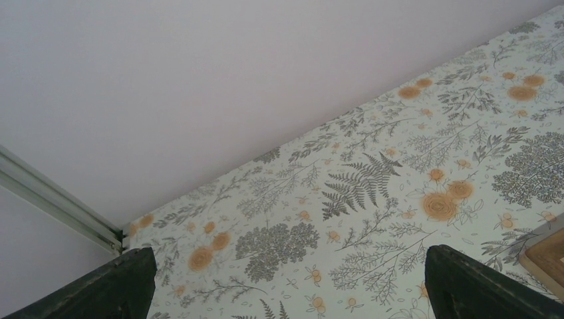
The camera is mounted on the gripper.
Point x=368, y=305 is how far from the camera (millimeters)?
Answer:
343 millimeters.
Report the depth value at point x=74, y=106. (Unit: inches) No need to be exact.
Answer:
Somewhere near 16 inches.
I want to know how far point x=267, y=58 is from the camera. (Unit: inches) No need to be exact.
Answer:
It's roughly 19 inches from the lens.
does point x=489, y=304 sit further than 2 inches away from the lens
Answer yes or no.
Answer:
yes
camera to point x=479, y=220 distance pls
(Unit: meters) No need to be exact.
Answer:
Estimated at 0.37 meters.
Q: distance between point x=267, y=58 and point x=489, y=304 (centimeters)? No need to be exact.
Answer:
46 centimeters
